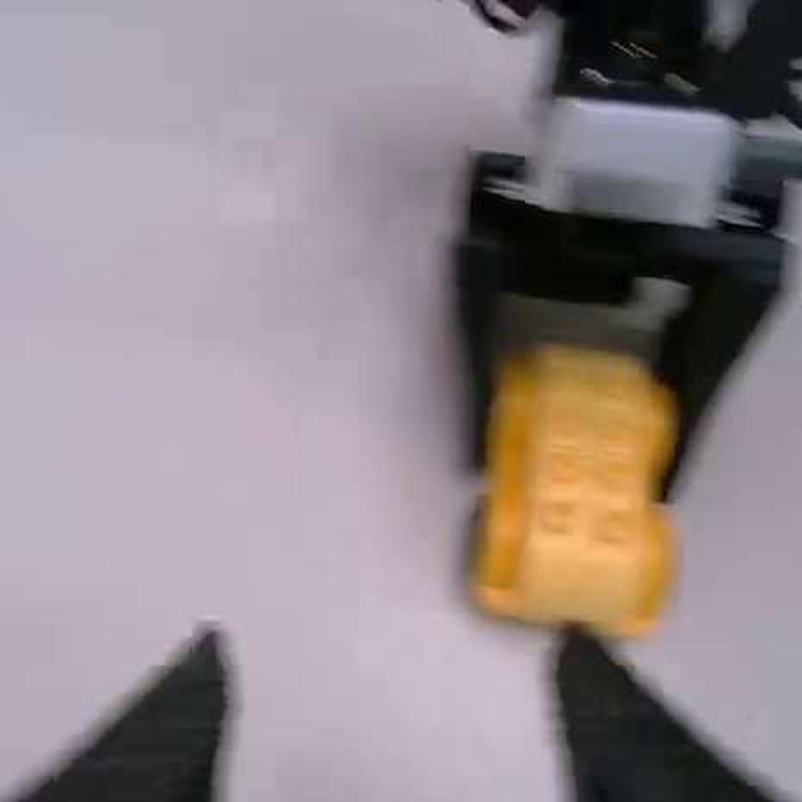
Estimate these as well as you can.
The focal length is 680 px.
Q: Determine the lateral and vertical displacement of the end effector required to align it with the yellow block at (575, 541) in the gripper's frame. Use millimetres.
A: It's 57 mm right and 42 mm down in the gripper's frame.
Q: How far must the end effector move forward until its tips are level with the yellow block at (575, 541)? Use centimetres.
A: That'd be 8.7 cm.
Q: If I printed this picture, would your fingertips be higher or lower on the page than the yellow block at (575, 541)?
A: The fingertips are lower in the picture.
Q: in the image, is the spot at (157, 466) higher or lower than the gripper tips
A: In the image, the spot at (157, 466) appears higher than the gripper tips.
